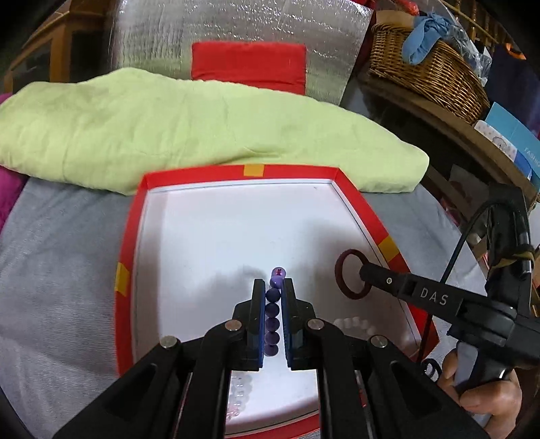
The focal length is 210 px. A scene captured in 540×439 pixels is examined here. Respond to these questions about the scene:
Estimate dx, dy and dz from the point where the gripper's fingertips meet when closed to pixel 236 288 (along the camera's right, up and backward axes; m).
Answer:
(-0.028, -0.013, -0.037)

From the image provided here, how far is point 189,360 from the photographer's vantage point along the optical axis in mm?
66

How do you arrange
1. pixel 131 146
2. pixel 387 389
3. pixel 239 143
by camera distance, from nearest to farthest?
1. pixel 387 389
2. pixel 131 146
3. pixel 239 143

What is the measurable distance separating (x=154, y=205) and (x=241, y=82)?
57.4 cm

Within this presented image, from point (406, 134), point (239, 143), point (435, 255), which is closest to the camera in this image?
point (239, 143)

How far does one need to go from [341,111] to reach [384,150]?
0.358 feet

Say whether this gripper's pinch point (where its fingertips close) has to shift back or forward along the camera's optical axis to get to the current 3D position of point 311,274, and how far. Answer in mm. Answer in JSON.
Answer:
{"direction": "forward", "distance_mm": 59}

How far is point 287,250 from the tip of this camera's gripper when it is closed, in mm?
76

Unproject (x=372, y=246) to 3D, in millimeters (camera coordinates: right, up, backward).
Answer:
(125, -18, -229)

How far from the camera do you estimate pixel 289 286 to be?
0.114 m

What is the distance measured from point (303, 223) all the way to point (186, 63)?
0.747 meters

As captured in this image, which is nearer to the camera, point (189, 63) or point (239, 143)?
point (239, 143)

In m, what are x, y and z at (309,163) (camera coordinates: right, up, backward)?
(0.057, 0.097, -0.280)

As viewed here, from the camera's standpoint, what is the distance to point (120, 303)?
0.386ft

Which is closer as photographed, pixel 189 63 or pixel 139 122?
pixel 139 122

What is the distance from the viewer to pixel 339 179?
280 mm

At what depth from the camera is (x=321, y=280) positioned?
18.8 centimetres

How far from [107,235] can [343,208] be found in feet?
0.961

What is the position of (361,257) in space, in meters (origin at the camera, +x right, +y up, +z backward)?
(0.104, -0.029, -0.217)

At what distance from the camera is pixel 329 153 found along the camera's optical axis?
0.288 metres

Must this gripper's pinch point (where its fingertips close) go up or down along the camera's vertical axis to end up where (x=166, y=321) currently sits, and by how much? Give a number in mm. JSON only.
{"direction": "down", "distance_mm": 35}

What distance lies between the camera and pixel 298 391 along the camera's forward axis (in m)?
0.119

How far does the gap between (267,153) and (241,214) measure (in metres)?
0.095

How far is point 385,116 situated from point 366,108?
0.108 m

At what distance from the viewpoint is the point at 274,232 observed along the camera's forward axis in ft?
0.706

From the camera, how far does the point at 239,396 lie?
110 mm

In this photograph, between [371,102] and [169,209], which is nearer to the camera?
[169,209]
